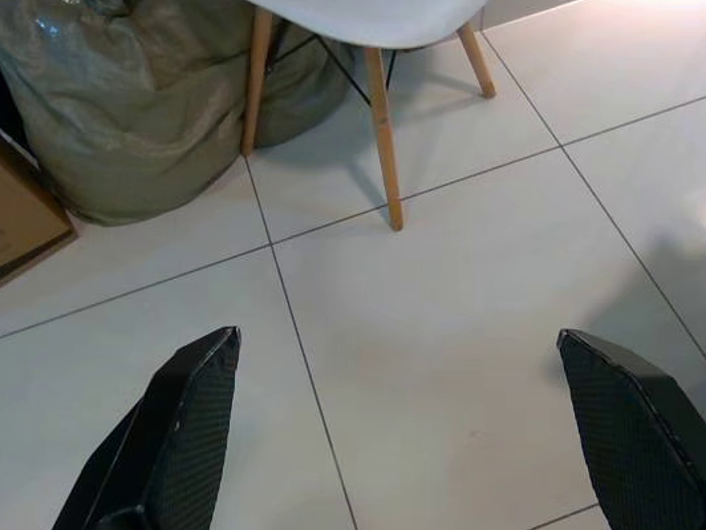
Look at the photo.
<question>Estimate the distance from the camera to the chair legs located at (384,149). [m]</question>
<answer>roughly 0.843 m</answer>
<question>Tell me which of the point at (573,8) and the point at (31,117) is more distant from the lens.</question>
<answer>the point at (573,8)</answer>
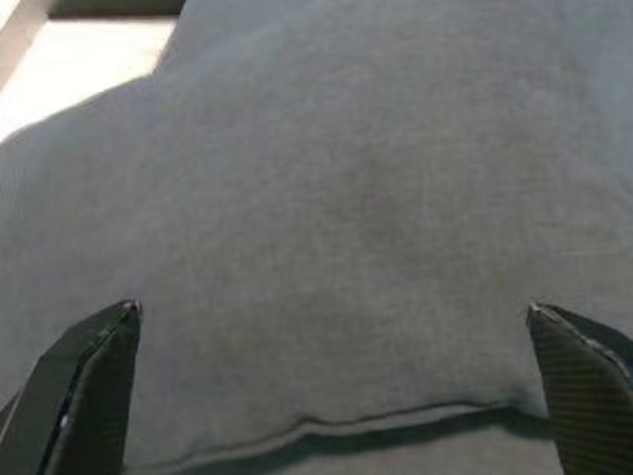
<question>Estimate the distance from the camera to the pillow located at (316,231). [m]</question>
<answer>roughly 0.269 m</answer>
